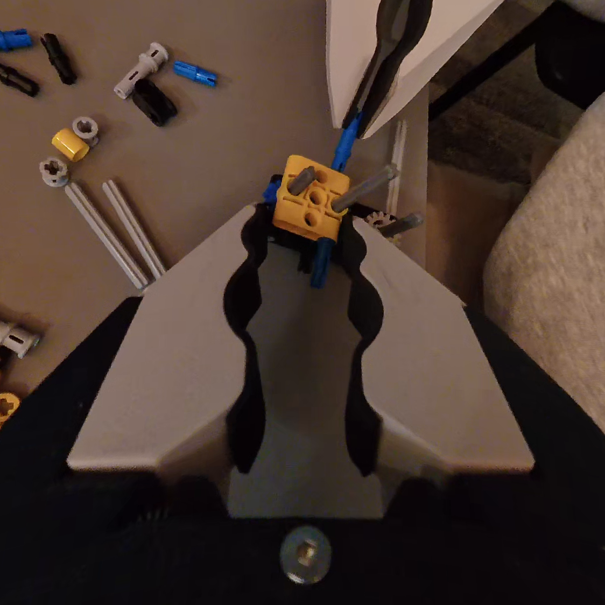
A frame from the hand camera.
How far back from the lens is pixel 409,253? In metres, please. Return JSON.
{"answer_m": 0.191}
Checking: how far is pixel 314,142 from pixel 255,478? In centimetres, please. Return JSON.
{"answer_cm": 13.1}
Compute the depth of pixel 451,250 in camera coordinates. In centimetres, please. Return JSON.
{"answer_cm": 26.1}
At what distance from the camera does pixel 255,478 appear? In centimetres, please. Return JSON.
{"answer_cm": 15.3}
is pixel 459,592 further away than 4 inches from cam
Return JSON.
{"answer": false}
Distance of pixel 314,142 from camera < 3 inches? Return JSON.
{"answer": false}
